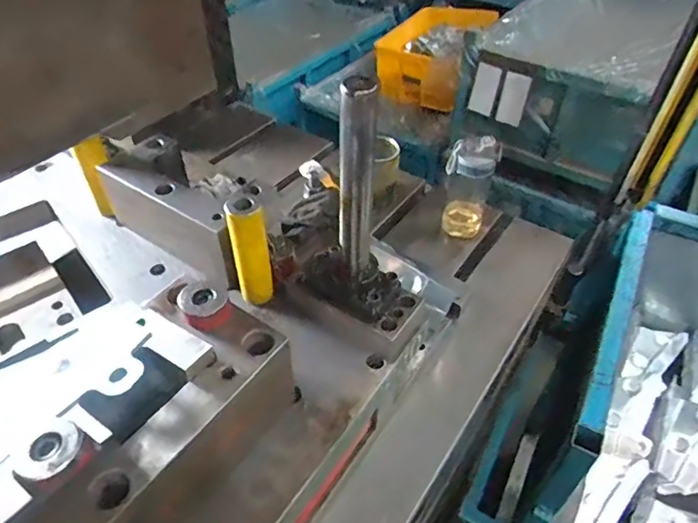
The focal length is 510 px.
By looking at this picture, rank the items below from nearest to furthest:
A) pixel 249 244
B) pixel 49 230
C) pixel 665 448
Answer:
pixel 249 244 → pixel 49 230 → pixel 665 448

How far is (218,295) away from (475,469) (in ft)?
2.494

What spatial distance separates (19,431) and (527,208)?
1.868 meters

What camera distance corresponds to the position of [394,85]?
2.220m

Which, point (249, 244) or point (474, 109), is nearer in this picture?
point (249, 244)

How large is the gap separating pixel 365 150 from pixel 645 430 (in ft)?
3.126

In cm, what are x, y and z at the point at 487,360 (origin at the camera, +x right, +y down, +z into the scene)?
(20.3, 14.6, 75.0)

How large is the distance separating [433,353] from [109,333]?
0.431m

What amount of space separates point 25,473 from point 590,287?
0.866m

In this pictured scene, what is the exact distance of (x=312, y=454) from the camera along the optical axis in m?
0.494

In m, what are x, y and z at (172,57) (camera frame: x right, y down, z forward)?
(-0.097, -0.113, 0.282)

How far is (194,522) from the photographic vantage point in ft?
1.396

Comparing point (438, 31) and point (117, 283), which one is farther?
point (438, 31)

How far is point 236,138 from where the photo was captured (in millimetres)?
1128

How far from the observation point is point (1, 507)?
33.4 cm

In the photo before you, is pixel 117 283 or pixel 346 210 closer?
pixel 346 210

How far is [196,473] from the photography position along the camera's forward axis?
0.431 meters

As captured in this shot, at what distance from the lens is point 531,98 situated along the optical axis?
166.0 cm

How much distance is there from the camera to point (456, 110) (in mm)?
1811

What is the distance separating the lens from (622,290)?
0.844 meters

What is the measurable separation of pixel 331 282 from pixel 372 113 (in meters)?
0.193

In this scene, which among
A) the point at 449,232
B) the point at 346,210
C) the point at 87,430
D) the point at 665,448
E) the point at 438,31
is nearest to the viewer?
the point at 87,430

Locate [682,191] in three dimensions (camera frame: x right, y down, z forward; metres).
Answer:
(1.458, -0.304, 2.233)
